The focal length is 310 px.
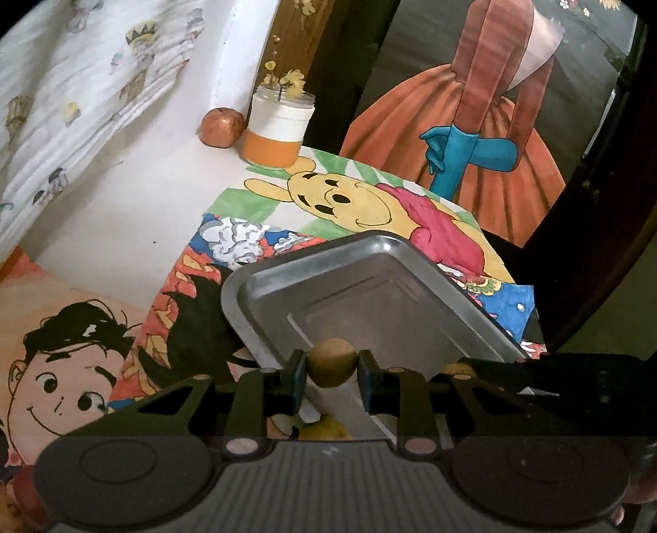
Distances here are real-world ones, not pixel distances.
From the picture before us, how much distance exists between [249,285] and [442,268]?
21.2cm

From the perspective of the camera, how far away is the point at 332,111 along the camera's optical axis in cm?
60.5

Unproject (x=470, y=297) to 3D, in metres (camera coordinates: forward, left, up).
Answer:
(0.276, -0.136, -0.013)

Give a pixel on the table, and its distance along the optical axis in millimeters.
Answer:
[123, 213], 230 millimeters

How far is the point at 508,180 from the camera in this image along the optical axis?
2.138 feet

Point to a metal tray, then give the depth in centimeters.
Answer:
(263, 283), 21.9 centimeters

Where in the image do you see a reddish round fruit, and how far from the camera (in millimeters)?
(221, 127), 364 millimeters

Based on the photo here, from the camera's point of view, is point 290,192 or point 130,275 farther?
point 290,192

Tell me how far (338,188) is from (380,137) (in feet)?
1.084

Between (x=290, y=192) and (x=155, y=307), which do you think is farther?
(x=290, y=192)

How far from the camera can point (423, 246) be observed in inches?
13.67

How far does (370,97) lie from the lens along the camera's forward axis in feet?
1.888

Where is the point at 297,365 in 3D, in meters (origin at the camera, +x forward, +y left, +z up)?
(0.118, 0.013, -0.032)

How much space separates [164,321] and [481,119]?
72.4cm

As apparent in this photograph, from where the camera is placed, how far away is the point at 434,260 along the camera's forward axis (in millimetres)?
330

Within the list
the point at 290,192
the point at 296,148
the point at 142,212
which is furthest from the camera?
the point at 296,148

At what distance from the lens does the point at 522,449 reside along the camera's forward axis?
0.163 feet

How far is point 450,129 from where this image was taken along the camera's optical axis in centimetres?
59.6

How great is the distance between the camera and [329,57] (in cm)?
51.0

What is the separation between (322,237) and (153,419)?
251 millimetres

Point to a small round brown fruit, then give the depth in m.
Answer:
(331,362), 0.132 m
